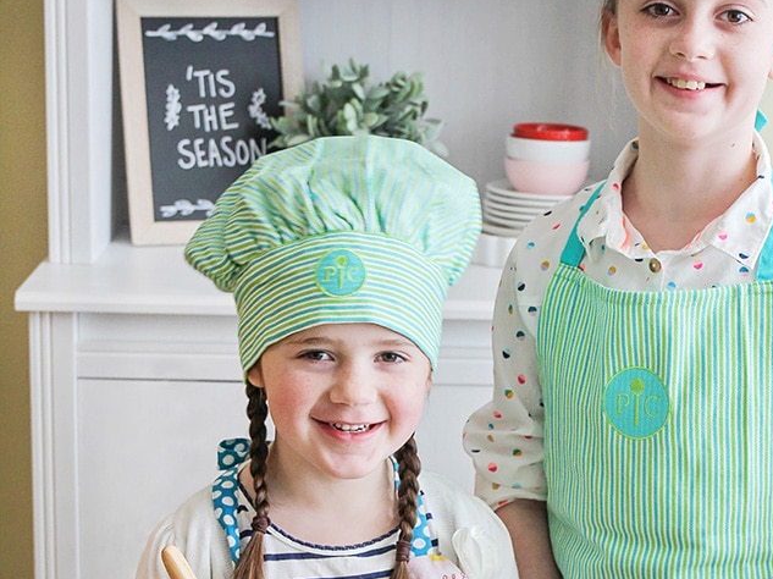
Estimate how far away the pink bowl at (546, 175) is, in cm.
227.1
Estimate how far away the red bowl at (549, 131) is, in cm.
228.5
